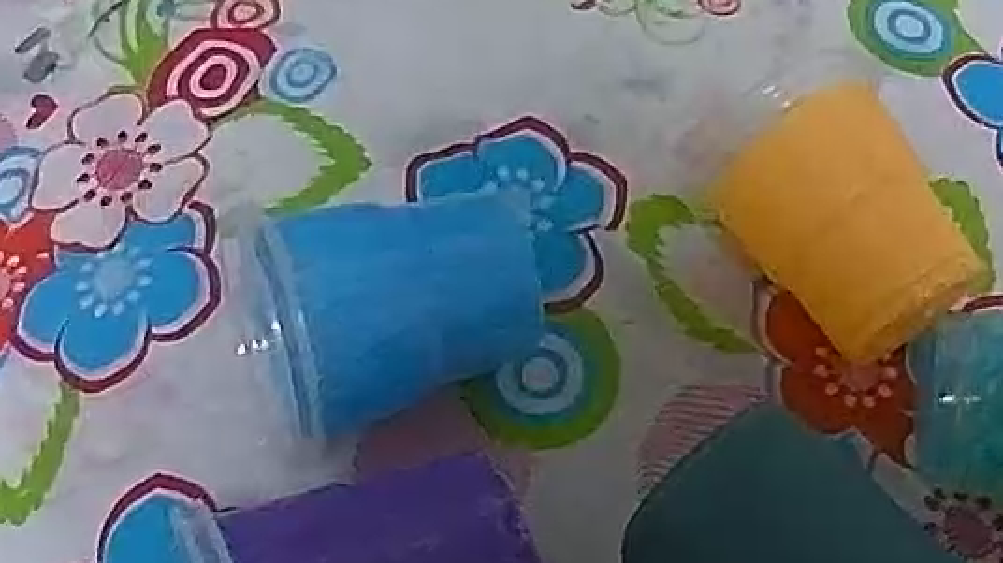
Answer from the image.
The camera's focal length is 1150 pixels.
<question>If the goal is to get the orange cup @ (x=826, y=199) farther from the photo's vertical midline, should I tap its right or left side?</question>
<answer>left</answer>
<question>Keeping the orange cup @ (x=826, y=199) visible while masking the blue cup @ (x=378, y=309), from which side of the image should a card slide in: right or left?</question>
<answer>left</answer>
